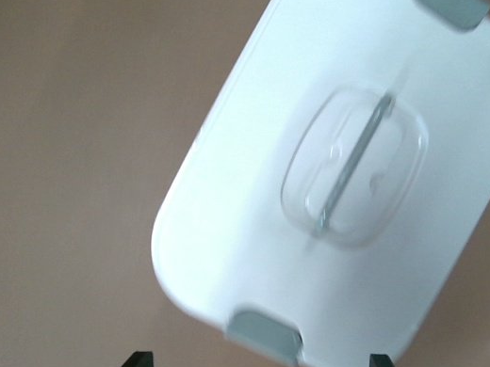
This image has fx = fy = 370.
### Listing the handle and the lid by position from left to right, someone accidentally reversed the order. Which ended up last, the lid or the handle?
the lid

### Which way, left or right, would the handle travel in the picture if someone kicked it straight away from the lid?
right

